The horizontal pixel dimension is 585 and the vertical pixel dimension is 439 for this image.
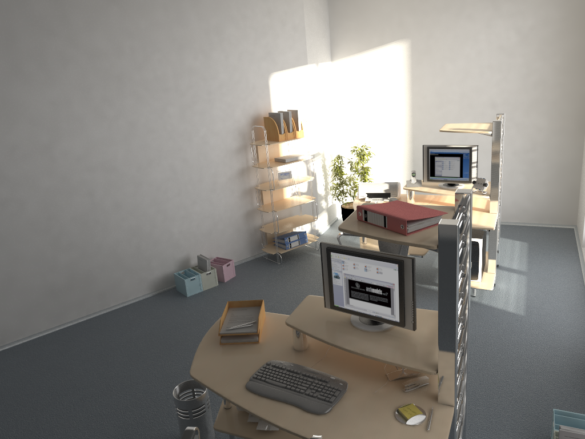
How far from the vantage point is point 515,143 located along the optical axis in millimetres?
6084

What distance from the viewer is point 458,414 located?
262 centimetres

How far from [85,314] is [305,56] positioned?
372 centimetres

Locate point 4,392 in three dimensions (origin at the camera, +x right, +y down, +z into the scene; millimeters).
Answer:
(-2192, 1319, 3853)

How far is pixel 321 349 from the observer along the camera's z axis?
2720mm

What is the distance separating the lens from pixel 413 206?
7.84ft

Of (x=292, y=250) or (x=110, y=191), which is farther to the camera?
(x=292, y=250)

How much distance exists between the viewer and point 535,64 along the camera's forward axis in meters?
5.74

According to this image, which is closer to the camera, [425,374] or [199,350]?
[425,374]

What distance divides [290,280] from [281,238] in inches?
27.7

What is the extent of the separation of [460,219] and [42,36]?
12.4 ft

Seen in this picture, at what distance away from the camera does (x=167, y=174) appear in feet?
16.9

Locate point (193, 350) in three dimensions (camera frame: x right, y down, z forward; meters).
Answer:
(-0.82, 1.09, 4.20)

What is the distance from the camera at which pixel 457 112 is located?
20.5ft

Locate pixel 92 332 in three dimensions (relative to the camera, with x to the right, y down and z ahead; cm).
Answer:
(-183, 103, 464)

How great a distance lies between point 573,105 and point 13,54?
566cm

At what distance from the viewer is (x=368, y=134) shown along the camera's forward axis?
680 cm

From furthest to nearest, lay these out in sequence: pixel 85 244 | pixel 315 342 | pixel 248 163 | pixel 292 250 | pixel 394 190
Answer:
pixel 292 250 → pixel 248 163 → pixel 394 190 → pixel 85 244 → pixel 315 342

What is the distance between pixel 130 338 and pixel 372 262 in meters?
2.85

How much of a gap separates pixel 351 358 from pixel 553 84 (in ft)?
15.3

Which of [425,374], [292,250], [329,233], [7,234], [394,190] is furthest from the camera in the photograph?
[329,233]

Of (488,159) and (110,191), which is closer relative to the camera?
(110,191)

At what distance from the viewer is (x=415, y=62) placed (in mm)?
6271
